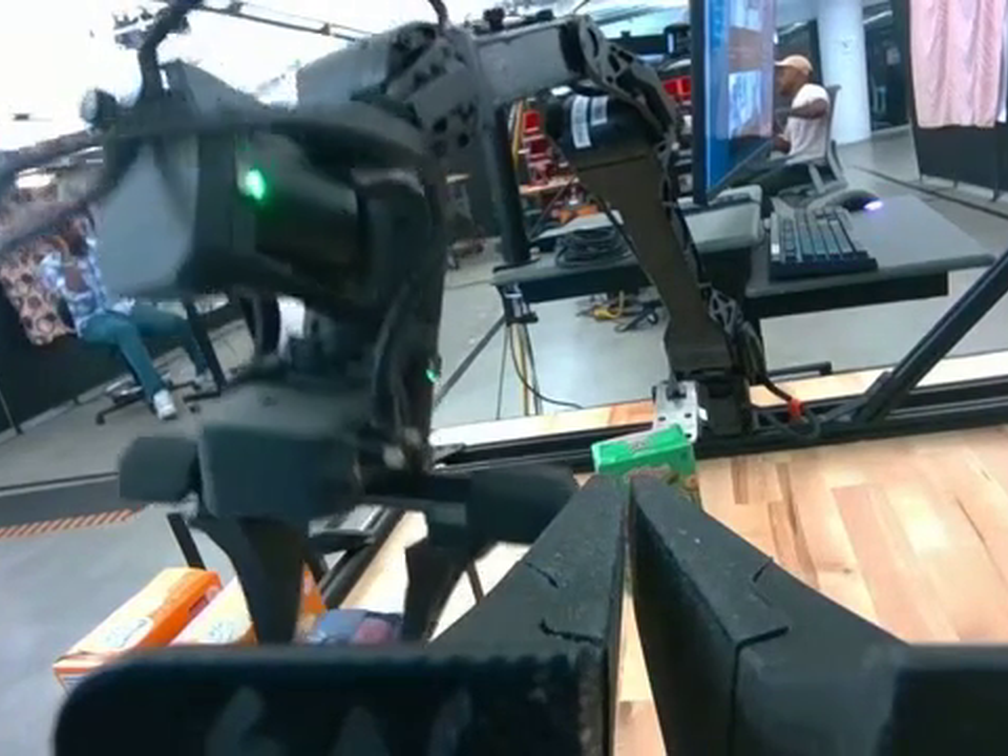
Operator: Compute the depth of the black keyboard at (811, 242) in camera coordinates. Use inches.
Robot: The camera is 46.2 inches from the black keyboard at (811, 242).
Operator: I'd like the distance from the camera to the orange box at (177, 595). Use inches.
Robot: 14.4 inches.
